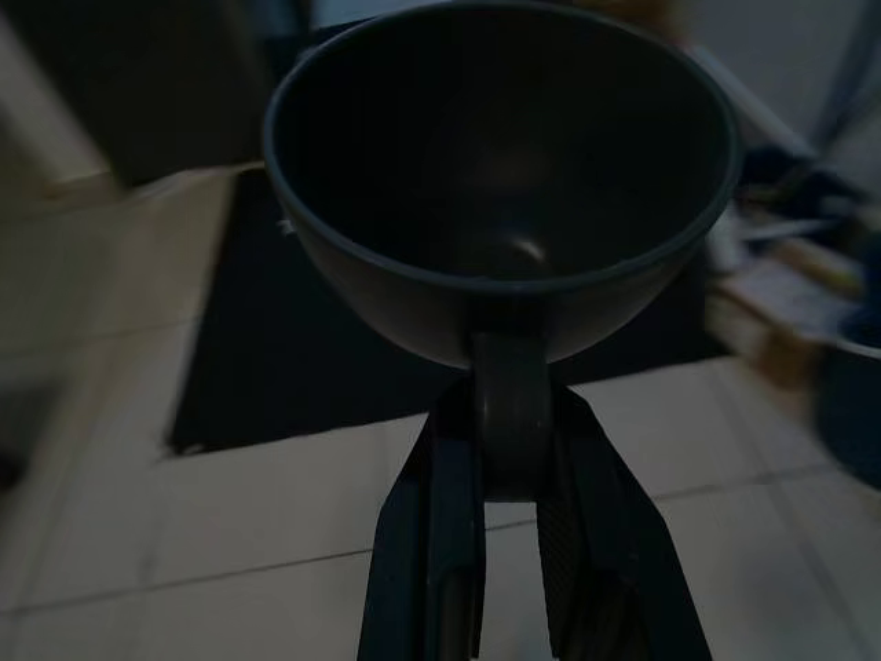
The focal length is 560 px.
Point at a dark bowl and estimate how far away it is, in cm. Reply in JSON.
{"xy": [503, 168], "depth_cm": 16.0}
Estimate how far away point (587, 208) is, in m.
0.156
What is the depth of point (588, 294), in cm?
8.5
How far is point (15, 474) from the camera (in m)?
0.925
